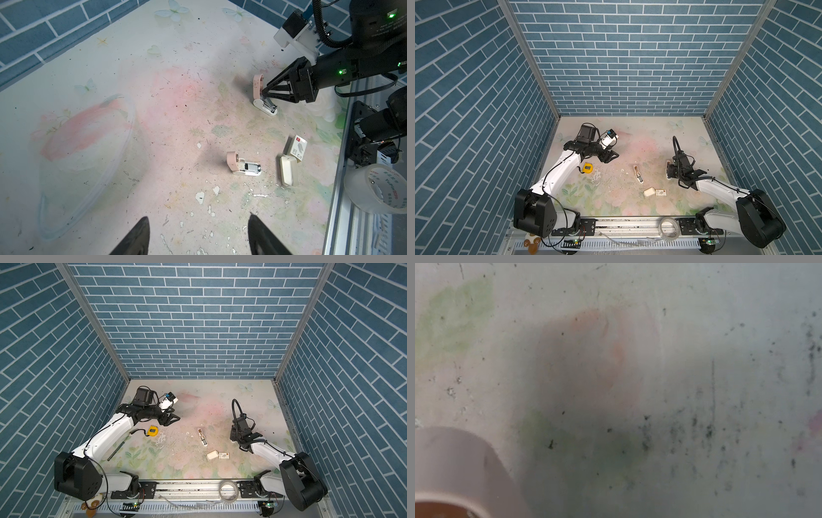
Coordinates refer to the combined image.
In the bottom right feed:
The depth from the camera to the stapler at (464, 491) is 6.1 cm.
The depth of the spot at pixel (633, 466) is 12.8 cm.
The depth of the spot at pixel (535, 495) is 12.5 cm.
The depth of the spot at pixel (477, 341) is 13.4 cm.
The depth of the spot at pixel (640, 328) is 13.7 cm.
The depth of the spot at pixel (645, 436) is 13.0 cm.
